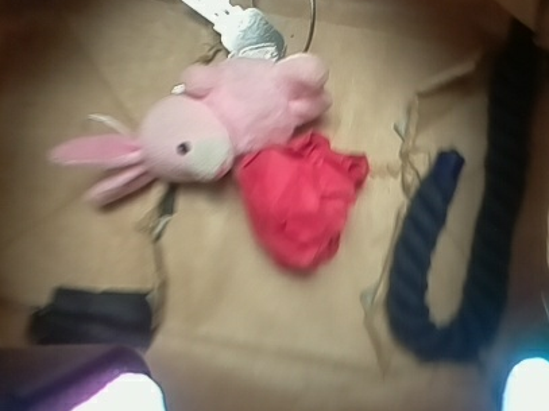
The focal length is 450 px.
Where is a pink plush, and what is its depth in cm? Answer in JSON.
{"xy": [236, 107], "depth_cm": 18.3}
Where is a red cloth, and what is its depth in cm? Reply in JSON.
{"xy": [300, 187], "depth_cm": 17.7}
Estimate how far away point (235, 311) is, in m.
0.207
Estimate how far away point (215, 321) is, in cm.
20.6
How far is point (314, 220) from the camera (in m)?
0.179
